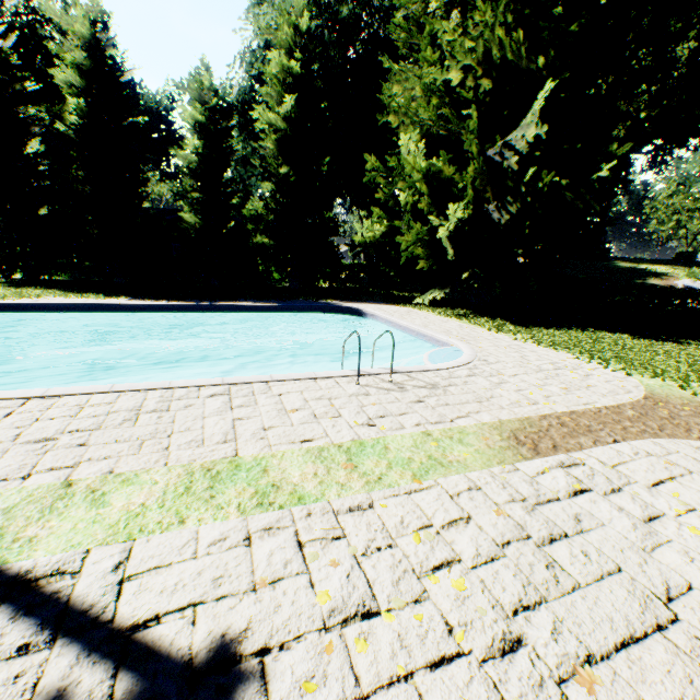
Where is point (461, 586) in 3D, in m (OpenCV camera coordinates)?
(0.79, 1.69, 2.50)

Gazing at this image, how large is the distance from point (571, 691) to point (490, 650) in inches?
16.5

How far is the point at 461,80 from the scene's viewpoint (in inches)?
608

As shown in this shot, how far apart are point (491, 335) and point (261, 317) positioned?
9.73 meters

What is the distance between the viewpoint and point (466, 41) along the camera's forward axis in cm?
1416

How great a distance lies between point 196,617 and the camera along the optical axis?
2.20 metres

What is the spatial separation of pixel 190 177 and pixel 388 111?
464 inches

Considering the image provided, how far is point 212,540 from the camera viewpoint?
110 inches

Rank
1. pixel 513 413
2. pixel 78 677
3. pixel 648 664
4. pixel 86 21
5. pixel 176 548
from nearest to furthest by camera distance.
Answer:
pixel 78 677 → pixel 648 664 → pixel 176 548 → pixel 513 413 → pixel 86 21

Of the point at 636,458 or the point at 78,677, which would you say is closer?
the point at 78,677

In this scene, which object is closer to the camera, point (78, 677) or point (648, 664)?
point (78, 677)

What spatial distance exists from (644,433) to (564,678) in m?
4.49

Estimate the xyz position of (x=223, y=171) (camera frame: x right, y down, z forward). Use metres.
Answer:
(-7.59, -10.75, 21.03)

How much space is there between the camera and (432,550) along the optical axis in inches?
111

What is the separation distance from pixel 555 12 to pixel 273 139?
14280mm

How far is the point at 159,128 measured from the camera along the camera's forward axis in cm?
3891

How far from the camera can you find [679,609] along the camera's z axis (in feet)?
7.98

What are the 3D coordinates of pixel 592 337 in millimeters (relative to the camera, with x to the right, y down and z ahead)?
(8544, -444, 12344)

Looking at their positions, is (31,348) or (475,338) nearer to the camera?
(475,338)

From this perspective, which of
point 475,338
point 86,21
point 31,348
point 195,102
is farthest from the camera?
point 195,102

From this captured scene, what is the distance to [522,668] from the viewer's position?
2018 millimetres

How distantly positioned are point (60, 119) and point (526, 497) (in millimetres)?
45901

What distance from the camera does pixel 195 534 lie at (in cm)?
284
